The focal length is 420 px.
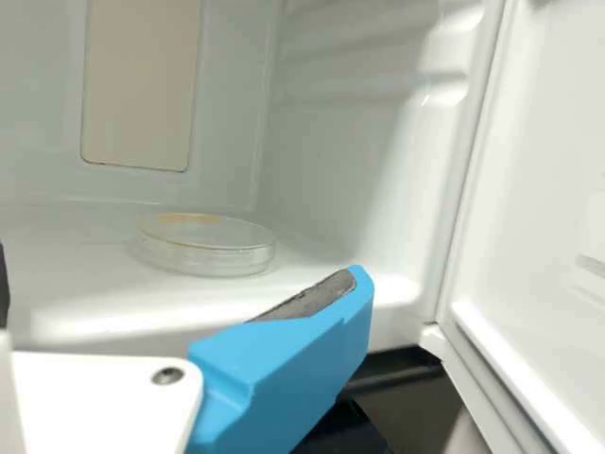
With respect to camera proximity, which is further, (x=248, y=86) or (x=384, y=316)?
(x=248, y=86)

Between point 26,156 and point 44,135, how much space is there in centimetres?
2.5

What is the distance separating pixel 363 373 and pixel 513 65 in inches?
7.81

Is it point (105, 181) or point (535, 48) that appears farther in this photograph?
point (105, 181)

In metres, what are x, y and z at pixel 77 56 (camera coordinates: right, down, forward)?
(-0.207, -0.157, 0.396)

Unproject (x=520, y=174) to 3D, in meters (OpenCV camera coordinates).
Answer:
(0.114, -0.027, 0.224)

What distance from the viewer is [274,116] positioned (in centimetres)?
47.9

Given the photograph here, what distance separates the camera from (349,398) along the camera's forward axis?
0.858 feet

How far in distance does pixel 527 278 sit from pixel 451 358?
7.8 centimetres

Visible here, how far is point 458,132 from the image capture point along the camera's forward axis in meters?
0.263

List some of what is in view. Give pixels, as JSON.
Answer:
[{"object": "petri dish", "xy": [209, 249]}]

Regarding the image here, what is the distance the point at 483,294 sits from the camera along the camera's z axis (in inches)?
9.55

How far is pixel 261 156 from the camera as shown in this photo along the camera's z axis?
498mm

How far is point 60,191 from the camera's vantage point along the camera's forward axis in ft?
1.382

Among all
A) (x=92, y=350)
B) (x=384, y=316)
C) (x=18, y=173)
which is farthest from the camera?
(x=18, y=173)

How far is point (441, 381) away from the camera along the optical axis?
30.3cm

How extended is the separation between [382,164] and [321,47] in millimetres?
155

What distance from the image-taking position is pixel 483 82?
25.7 cm
